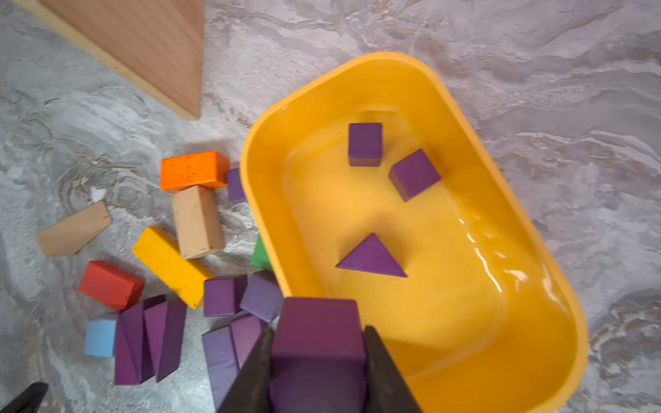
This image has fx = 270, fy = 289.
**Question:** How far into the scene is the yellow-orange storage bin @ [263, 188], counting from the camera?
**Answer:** As far as I can tell, the yellow-orange storage bin @ [263, 188] is 22.1 centimetres from the camera.

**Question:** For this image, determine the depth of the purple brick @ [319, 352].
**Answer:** The purple brick @ [319, 352] has a depth from the camera of 8.0 centimetres.

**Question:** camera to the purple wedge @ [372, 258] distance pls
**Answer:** Relative to the camera, the purple wedge @ [372, 258] sits at a depth of 21.7 centimetres.

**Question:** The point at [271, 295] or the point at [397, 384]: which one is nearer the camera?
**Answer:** Looking at the point at [271, 295] and the point at [397, 384], the camera sits closer to the point at [397, 384].

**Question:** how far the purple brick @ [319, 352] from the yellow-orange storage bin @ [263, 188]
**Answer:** The segment joining the purple brick @ [319, 352] and the yellow-orange storage bin @ [263, 188] has a length of 16.0 centimetres.

